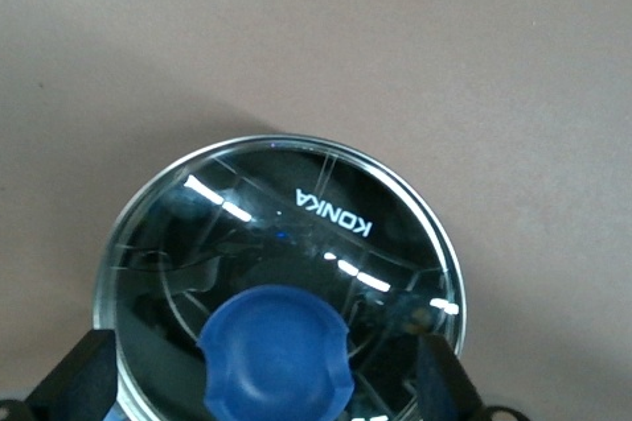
Would the gripper have to move left or right to meet the lid at <306, 215>?
a) left
b) right
b) right
